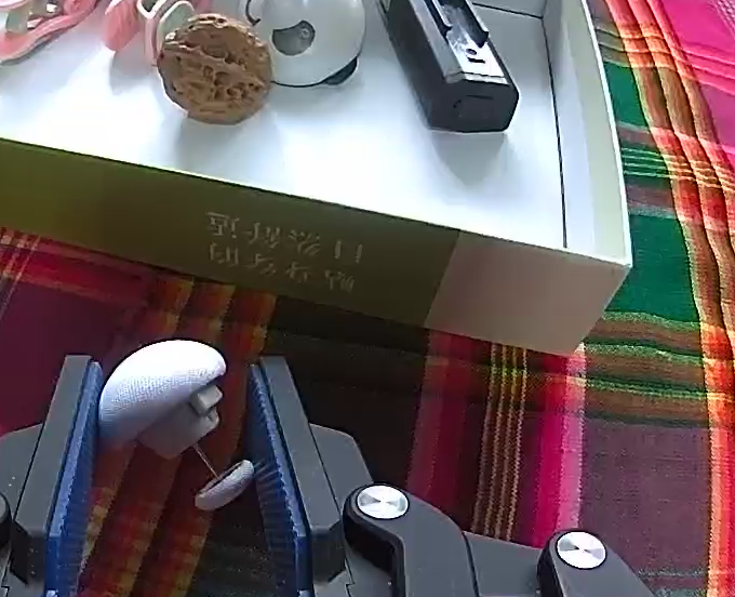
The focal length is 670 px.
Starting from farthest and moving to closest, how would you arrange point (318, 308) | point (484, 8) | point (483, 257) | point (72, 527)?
point (484, 8) > point (318, 308) > point (483, 257) > point (72, 527)

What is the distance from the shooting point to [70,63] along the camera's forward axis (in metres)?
0.192

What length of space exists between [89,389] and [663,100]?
210 millimetres

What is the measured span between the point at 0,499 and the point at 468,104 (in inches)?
6.06

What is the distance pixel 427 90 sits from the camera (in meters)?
0.190

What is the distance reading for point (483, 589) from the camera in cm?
7.7

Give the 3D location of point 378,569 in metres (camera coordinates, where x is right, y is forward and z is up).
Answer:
(0.003, 0.079, -0.034)

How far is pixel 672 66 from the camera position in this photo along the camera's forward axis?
22.8cm

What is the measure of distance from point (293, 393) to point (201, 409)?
0.015 m

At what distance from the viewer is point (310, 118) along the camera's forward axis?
0.188 metres

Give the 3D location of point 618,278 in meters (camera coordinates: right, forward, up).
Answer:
(0.052, 0.131, 0.003)

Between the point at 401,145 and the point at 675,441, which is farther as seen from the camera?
the point at 401,145

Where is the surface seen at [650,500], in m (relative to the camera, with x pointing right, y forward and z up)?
(0.067, 0.138, -0.046)

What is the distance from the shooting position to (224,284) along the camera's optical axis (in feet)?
0.503

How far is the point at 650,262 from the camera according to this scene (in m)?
0.174

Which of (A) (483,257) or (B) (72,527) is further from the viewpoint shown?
(A) (483,257)

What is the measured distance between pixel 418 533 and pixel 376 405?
6.4 centimetres

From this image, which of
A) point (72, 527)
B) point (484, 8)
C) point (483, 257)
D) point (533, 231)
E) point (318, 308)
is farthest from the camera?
point (484, 8)

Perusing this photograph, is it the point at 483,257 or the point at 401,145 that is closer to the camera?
the point at 483,257

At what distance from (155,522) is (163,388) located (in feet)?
0.121

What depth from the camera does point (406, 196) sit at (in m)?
0.176

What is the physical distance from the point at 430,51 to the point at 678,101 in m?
0.102

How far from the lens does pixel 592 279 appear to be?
0.132m
